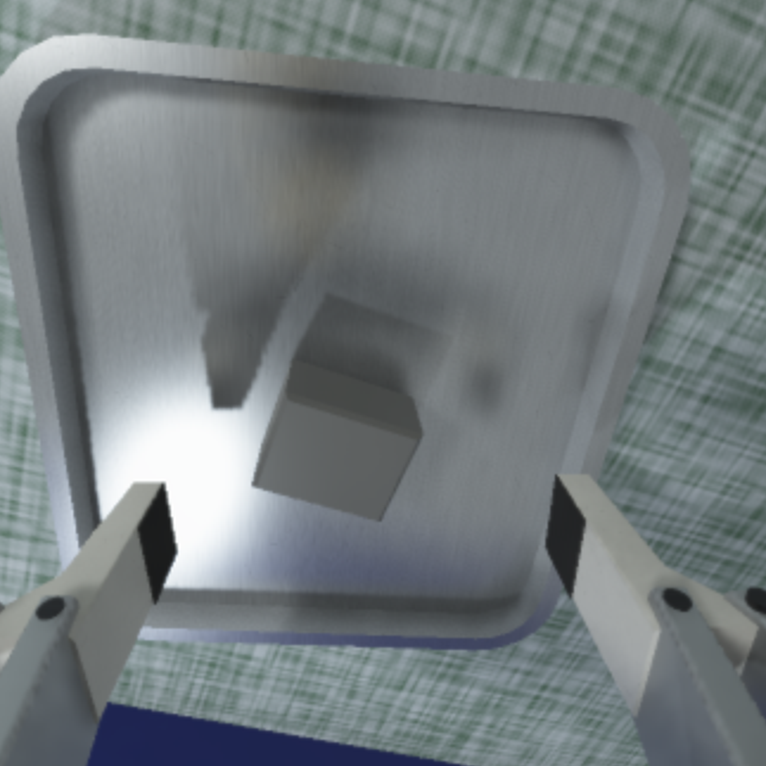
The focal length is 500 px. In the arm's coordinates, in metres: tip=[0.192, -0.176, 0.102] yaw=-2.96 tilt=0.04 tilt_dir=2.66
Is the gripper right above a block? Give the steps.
Block: pixel (337, 442)
Going straight down, the gripper lands at: (359, 492)
Error right in the picture ~ -0.006 m
Error up in the picture ~ 0.016 m
Picture right, in the arm's axes = (cos(yaw), sin(yaw)) = (cos(-2.96), sin(-2.96)) = (-0.984, -0.181)
Picture up, in the arm's axes = (-sin(yaw), cos(yaw)) = (0.181, -0.984)
Move = error right * picture right + error up * picture up = -0.006 * (-0.984, -0.181) + 0.016 * (0.181, -0.984) = (0.009, -0.015) m
Goal = tip + move = (0.192, -0.176) + (0.009, -0.015) = (0.201, -0.191) m
Distance to move = sqrt(0.009**2 + (-0.015)**2) = 0.017 m
Lined up (within 0.02 m)? 0.017 < 0.02, so yes
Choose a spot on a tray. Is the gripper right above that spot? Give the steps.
Tray: pixel (340, 273)
Going straight down, the gripper lands at: (359, 492)
Error right in the picture ~ -0.004 m
Error up in the picture ~ 0.057 m
Picture right, in the arm's axes = (cos(yaw), sin(yaw)) = (cos(-2.96), sin(-2.96)) = (-0.984, -0.181)
Picture up, in the arm's axes = (-sin(yaw), cos(yaw)) = (0.181, -0.984)
Move = error right * picture right + error up * picture up = -0.004 * (-0.984, -0.181) + 0.057 * (0.181, -0.984) = (0.014, -0.055) m
Goal = tip + move = (0.192, -0.176) + (0.014, -0.055) = (0.206, -0.231) m
Distance to move = sqrt(0.014**2 + (-0.055)**2) = 0.057 m
Lined up (within 0.02 m)? 0.057 >= 0.02, so no
